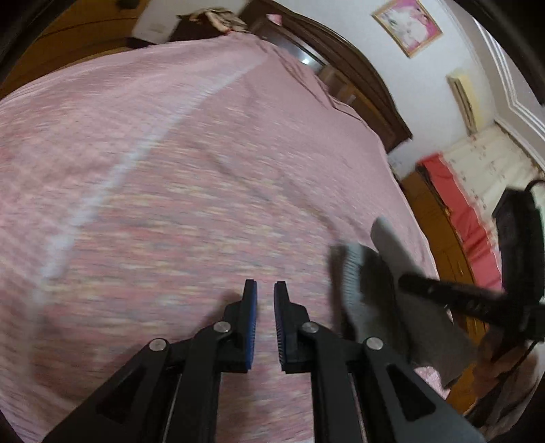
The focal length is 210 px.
The point at column 377, row 143 and the point at column 381, row 80: distance, in meters? Use a full sentence.
The direct distance between the point at column 377, row 143 and the point at column 381, row 80 works out to 0.74 m.
The point at column 300, row 71 and the point at column 296, row 332: distance, in meters? Use a full sentence.
The direct distance between the point at column 300, row 71 and the point at column 296, row 332 works out to 1.61 m.
The point at column 408, row 147 and the point at column 375, row 74: distance, in meters? Use a full sentence.
The direct distance between the point at column 408, row 147 and the point at column 375, row 74 works out to 1.20 m.
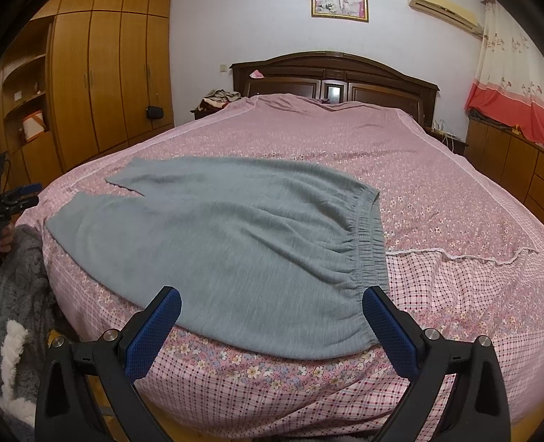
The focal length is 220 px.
The point at column 183, row 348 and the point at column 294, row 116: distance, in meters? Use a full sentence.
The direct distance between the point at column 183, row 348 and the point at column 294, row 116 works out to 1.37 m.
The point at column 363, row 213 and the point at column 425, row 264: distance, in meters? Use a full sentence.
The direct distance between the point at column 363, row 213 and the point at column 425, row 264 works out to 0.13 m.
The point at column 322, row 97 and the point at column 213, row 181: distance, in meters? Use a full sentence.
The direct distance between the point at column 322, row 97 and the point at column 213, row 181 works out to 2.07 m.
